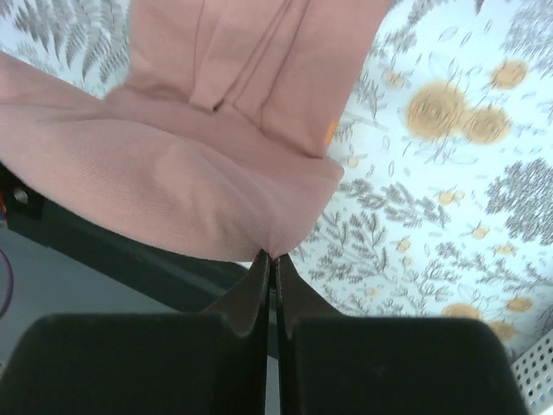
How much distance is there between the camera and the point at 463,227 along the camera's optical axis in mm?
312

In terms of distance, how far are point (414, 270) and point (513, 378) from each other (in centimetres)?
33.8

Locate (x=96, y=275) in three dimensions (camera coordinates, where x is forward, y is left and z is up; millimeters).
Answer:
(472, 253, -90)

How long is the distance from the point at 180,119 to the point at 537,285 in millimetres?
365

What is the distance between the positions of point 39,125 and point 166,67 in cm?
18.8

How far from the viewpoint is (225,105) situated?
0.30 metres

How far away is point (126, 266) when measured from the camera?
44.8 cm

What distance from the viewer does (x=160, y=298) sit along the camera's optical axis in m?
0.46

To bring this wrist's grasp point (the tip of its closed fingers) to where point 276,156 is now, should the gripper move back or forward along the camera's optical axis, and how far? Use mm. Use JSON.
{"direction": "forward", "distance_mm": 137}

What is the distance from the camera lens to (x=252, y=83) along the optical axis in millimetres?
286

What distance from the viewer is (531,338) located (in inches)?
13.62

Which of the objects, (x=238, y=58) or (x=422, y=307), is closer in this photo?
(x=238, y=58)

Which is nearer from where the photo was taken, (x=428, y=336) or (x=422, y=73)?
(x=428, y=336)

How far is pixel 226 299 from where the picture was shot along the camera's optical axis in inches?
3.48

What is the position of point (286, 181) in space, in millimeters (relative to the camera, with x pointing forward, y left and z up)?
(245, -7, 22)

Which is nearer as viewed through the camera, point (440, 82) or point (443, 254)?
point (440, 82)

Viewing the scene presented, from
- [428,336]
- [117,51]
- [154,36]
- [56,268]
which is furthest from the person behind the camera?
[56,268]

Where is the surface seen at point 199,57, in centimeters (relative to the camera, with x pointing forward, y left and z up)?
(28.5, 6.6, 13.0)

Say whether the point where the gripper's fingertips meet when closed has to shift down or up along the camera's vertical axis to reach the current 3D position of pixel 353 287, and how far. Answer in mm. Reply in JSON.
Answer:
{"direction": "down", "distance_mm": 64}

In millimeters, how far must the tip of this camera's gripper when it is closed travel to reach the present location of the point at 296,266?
235

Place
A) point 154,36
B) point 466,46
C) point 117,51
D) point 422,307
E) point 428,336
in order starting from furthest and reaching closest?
1. point 422,307
2. point 117,51
3. point 154,36
4. point 466,46
5. point 428,336

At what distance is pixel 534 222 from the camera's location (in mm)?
294

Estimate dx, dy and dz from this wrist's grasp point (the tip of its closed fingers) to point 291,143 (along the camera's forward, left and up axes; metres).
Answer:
(0.146, -0.014, 0.078)

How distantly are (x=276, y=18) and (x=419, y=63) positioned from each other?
11.6 centimetres

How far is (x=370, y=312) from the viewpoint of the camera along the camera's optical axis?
1.255ft

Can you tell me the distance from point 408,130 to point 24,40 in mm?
381

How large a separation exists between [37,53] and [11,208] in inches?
8.85
